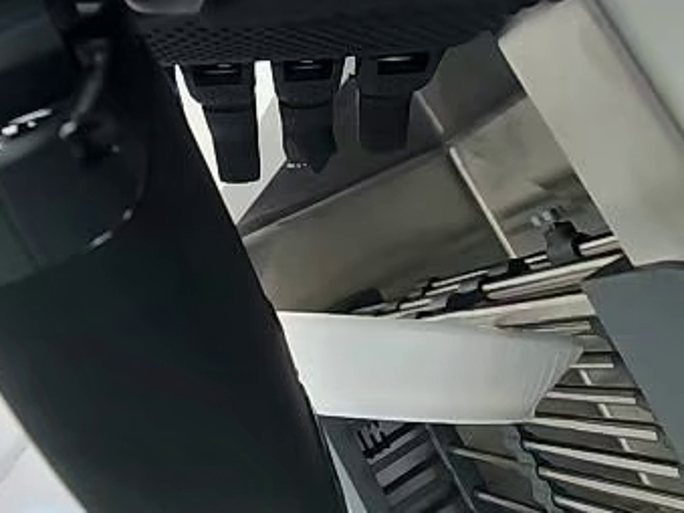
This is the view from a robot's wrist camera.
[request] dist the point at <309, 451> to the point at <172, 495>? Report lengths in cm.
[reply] 1.9 cm
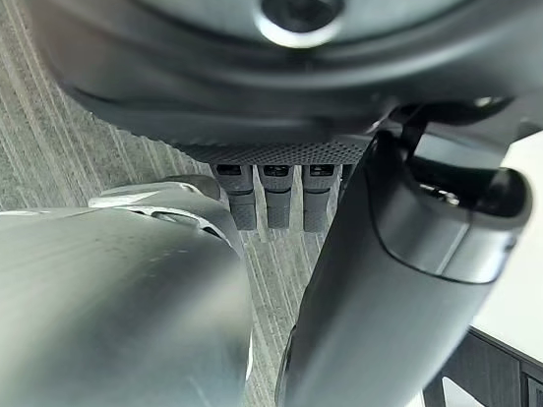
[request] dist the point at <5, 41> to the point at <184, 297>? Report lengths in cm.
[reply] 59.1 cm
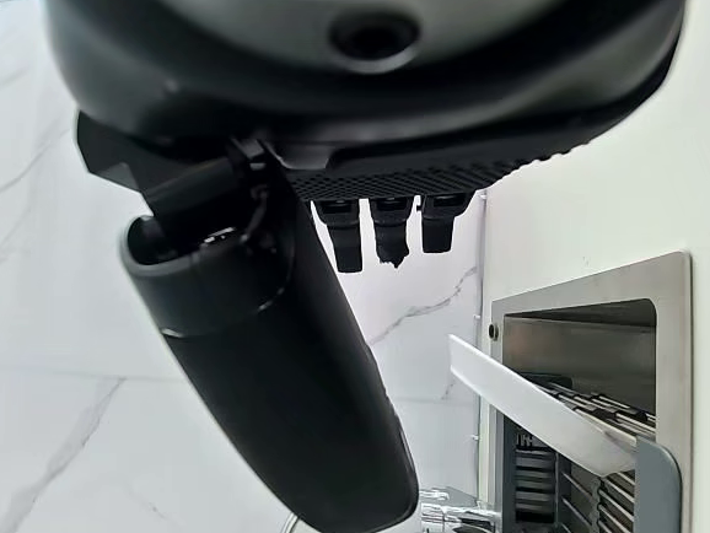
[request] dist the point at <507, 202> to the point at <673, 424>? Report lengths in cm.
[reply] 37.8 cm
